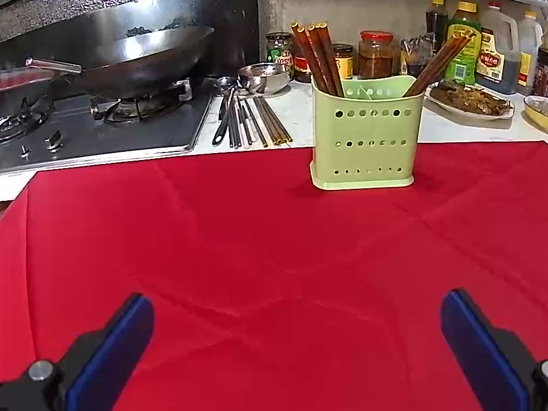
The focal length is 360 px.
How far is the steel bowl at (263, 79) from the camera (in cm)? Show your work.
True span ≈ 11.9 cm
Edges: (238, 79), (289, 79)
Span in pixels = 289 - 238 = 51 px
Distance = focal length · true span / span in pixels = 360 · 11.9 / 51 = 84.0 cm
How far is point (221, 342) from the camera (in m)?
0.28
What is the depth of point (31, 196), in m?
0.47
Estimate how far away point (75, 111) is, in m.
0.77
